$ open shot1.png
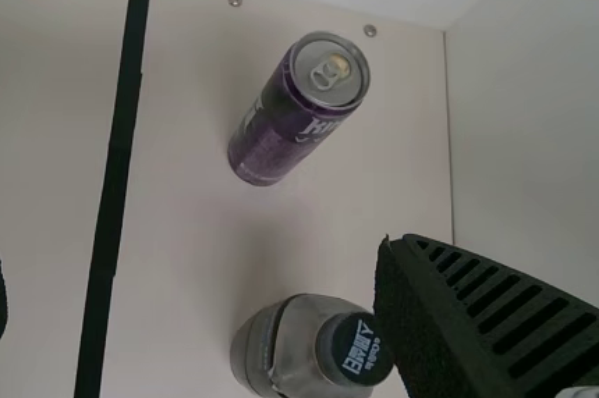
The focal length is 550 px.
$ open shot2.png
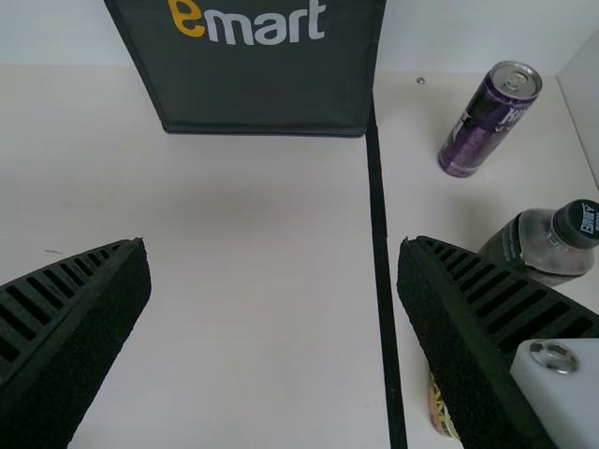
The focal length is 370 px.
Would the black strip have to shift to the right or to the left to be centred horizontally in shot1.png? Right
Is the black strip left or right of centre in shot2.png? Right
